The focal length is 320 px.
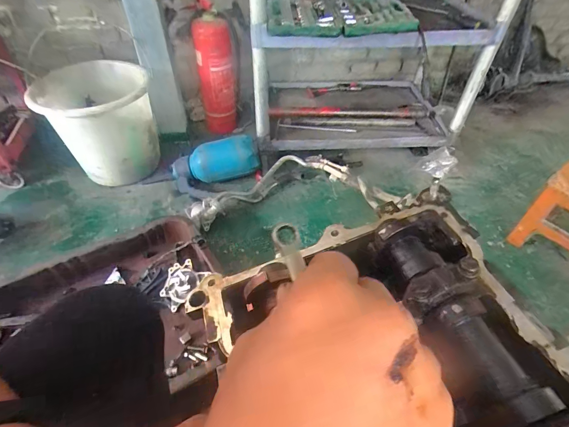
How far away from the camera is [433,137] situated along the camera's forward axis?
1.088m

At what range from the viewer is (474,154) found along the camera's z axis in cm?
116.8

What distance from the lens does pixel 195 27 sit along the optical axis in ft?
3.398

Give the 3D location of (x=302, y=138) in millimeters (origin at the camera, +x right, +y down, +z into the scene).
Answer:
(61, -259, 1111)

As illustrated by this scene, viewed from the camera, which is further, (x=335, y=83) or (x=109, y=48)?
(x=335, y=83)

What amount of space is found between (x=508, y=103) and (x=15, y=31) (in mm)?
1838

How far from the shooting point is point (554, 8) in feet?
4.671

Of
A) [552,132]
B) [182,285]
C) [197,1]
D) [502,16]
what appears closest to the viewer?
[182,285]

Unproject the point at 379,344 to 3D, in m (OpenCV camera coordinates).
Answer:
(0.030, 0.042, 0.104)

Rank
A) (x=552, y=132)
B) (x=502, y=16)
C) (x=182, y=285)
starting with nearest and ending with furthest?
(x=182, y=285) → (x=502, y=16) → (x=552, y=132)

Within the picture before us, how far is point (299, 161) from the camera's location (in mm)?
1073

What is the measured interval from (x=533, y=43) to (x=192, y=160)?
4.836ft

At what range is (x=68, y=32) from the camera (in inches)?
38.96

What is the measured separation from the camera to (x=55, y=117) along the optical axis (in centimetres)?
84.1

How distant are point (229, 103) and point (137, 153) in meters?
0.408

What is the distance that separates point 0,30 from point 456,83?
1730 millimetres

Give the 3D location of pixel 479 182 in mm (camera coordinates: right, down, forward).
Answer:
(664, -106, 1099)

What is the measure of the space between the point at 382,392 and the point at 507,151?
4.434 ft

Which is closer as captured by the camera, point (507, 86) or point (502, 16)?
point (502, 16)

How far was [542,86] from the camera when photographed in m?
1.416

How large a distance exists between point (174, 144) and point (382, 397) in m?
1.295

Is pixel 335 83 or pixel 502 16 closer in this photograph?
pixel 502 16

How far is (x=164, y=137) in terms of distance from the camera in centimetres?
123.1
